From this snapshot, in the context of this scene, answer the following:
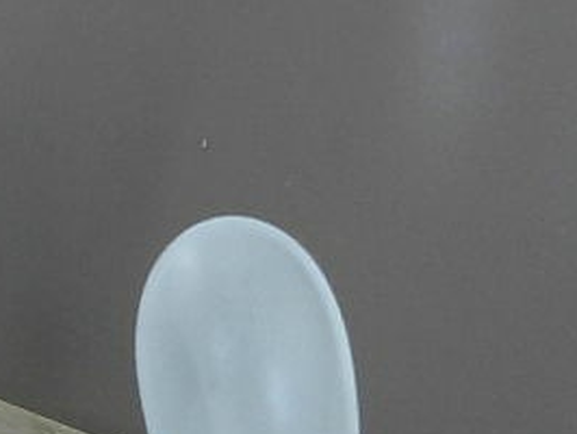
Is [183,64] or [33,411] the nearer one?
[33,411]

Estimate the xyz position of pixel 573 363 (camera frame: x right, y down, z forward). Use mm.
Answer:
(97, 50, 357)

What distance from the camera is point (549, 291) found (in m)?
0.368

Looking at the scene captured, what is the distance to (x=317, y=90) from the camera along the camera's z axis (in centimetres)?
39.8

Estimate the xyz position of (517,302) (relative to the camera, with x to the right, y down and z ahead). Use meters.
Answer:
(0.080, 0.030, 0.365)

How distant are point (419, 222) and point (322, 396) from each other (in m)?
0.196

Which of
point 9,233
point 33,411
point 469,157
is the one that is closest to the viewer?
point 33,411

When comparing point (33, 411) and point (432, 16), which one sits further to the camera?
point (432, 16)

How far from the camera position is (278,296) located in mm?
199

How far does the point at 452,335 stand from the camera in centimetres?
35.8

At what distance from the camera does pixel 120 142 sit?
38.2 cm

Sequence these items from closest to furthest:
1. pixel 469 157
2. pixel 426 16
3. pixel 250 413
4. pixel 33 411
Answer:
pixel 250 413, pixel 33 411, pixel 469 157, pixel 426 16

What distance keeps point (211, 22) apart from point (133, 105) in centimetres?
5.0

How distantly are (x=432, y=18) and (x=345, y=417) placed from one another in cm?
26.3

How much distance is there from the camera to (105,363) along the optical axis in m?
0.345

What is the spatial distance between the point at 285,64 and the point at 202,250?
0.211 meters

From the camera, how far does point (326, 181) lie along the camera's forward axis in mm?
381

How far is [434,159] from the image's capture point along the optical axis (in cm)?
38.8

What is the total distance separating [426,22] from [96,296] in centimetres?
17.5

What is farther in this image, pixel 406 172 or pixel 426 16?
pixel 426 16

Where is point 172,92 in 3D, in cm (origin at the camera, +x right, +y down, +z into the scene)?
(-4.6, -4.9, 39.3)

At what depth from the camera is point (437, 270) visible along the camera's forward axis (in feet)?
1.209

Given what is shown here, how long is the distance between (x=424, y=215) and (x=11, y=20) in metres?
0.183
